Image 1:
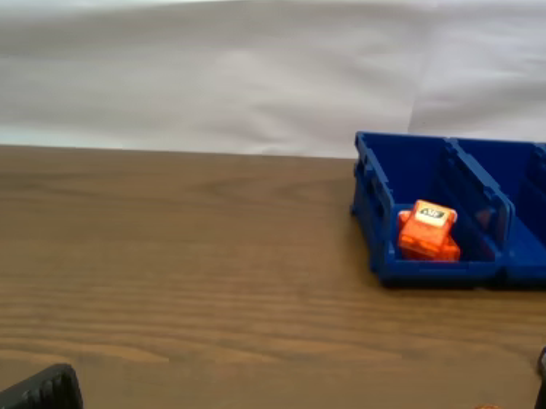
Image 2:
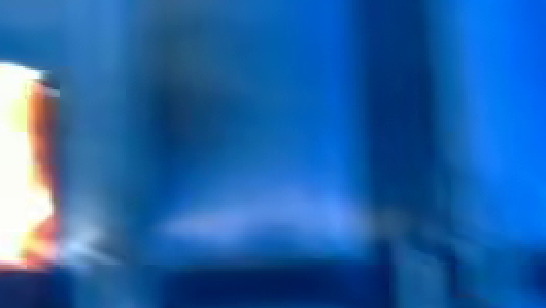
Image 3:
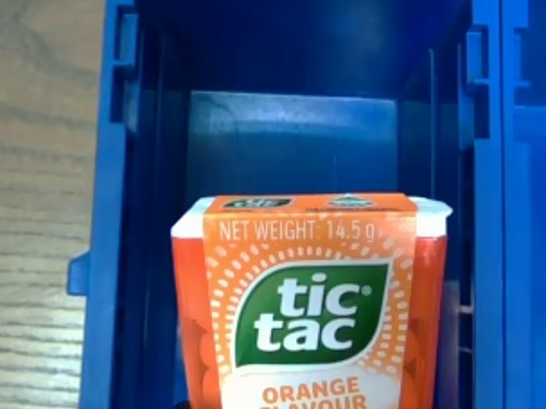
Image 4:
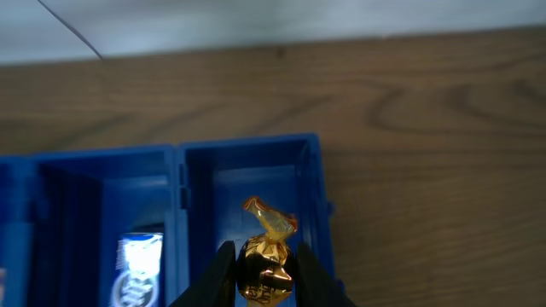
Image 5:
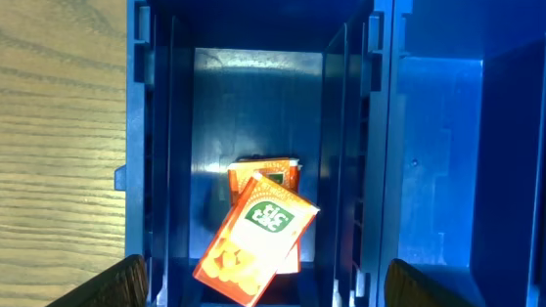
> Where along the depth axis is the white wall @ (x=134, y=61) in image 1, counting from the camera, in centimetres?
57.4 centimetres.
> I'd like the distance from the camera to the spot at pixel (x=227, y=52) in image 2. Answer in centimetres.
25.8 centimetres.
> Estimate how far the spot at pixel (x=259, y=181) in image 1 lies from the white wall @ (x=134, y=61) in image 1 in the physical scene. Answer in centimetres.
20.5 centimetres.
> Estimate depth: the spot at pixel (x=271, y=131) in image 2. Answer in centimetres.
26.0 centimetres.
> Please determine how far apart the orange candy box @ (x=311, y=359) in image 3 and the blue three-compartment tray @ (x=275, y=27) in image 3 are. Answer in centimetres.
12.3 centimetres.
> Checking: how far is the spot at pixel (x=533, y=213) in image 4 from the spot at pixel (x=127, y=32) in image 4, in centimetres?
42.8 centimetres.
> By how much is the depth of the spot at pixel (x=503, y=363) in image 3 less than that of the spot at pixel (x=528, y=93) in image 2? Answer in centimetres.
14.9 centimetres.
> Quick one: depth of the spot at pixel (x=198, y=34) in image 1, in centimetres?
55.8 centimetres.
